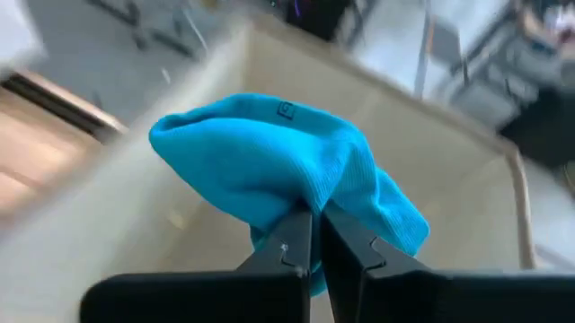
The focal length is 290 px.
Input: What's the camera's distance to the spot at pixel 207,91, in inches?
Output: 10 in
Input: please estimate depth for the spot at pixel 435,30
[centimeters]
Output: 376 cm
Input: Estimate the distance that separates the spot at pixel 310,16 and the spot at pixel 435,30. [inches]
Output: 82 in
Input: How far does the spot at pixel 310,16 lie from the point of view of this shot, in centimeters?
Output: 260 cm
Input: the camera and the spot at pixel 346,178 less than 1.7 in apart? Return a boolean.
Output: false
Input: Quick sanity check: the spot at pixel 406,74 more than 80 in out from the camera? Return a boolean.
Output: true
